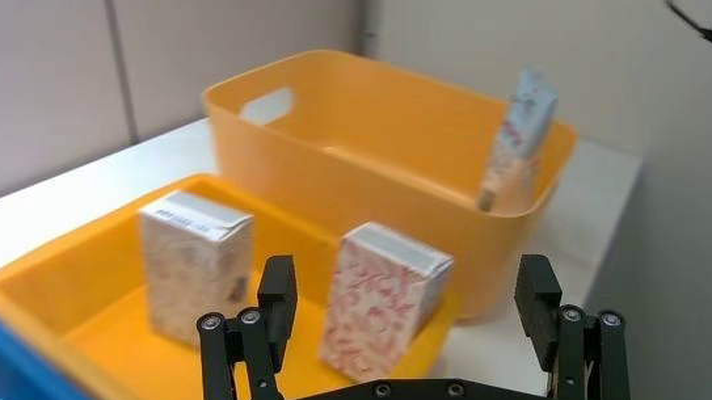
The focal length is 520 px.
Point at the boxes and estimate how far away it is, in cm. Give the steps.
Pixel: (380, 314)
Edges: (330, 286), (421, 326)
Span in the image = √((421 − 330)² + (326 − 286)²) = 99 px
Real span ≈ 6.1 cm
Distance from the camera = focal length × real span ÷ span in the image = 520 × 6.1 ÷ 99 = 32.0 cm
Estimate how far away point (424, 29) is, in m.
0.711
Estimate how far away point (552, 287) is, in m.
0.163
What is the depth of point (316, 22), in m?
0.728
